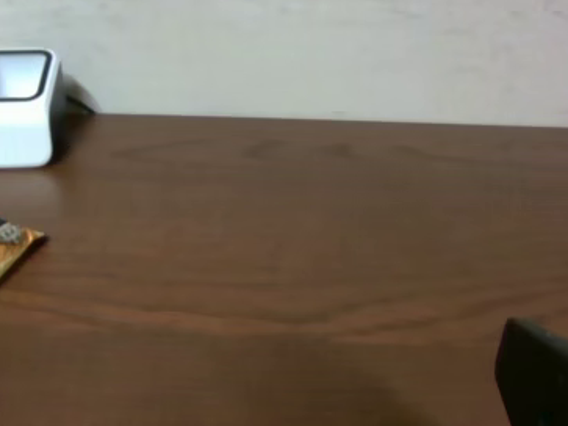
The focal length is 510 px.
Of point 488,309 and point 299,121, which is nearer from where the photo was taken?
point 488,309

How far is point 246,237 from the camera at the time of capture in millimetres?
406

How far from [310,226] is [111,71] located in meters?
0.31

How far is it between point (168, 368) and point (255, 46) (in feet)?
1.26

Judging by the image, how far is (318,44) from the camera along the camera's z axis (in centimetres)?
56.2

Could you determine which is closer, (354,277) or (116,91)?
(354,277)

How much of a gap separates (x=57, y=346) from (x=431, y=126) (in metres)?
0.48

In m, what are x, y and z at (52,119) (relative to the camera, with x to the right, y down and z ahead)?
(-0.223, -0.090, 0.465)

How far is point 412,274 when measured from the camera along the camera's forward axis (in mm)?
383

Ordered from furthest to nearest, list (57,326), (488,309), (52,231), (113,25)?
(113,25) → (52,231) → (488,309) → (57,326)

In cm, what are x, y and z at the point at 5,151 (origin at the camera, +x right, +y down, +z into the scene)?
(-26.4, -5.8, 45.3)

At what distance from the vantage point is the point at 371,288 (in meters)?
0.37

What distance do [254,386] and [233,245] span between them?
0.429ft

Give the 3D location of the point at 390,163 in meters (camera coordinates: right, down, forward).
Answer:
(0.106, -0.050, 0.526)

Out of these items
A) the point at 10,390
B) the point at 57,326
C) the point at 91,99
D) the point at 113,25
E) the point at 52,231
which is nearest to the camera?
the point at 10,390

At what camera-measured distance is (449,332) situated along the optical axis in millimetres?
338

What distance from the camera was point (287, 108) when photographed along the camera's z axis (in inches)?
23.70

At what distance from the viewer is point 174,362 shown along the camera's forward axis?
0.977 feet

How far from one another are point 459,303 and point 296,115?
0.32 m

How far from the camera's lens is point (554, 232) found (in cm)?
44.3

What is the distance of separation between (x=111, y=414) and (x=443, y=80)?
0.50m

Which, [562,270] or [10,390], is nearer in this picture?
[10,390]

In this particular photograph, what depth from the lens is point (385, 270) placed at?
0.39 m
